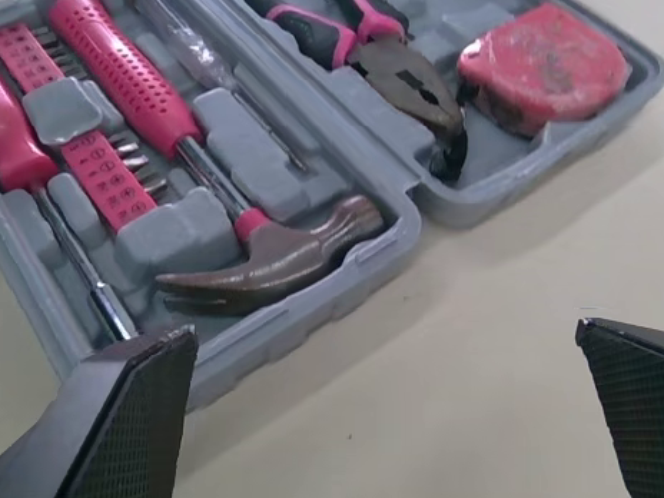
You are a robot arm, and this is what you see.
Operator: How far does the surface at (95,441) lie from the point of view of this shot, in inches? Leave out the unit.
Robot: 2.5
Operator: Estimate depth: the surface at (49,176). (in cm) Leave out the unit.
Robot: 20.3
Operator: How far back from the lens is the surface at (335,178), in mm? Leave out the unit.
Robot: 203
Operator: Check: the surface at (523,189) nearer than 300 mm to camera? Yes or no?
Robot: Yes
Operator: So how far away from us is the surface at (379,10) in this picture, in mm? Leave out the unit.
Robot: 249
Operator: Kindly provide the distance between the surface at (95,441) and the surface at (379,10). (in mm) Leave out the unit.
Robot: 229
